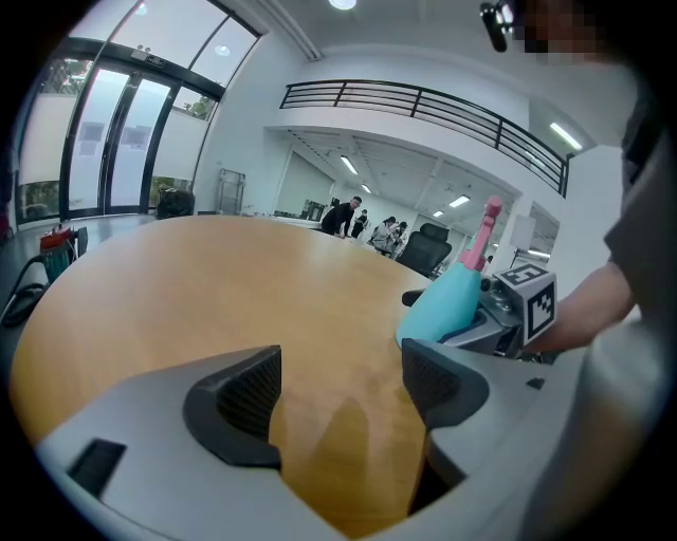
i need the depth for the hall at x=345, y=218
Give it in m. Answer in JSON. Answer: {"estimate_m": 2.79}
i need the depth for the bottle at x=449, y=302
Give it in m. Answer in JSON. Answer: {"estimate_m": 0.15}
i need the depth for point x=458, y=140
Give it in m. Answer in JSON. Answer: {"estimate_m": 1.59}
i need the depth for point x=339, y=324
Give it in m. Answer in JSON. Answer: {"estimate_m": 0.20}
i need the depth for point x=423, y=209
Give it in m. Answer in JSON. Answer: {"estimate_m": 5.09}
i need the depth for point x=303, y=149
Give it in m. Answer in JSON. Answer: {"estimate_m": 4.01}
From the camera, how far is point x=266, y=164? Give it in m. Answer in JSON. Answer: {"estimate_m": 3.28}
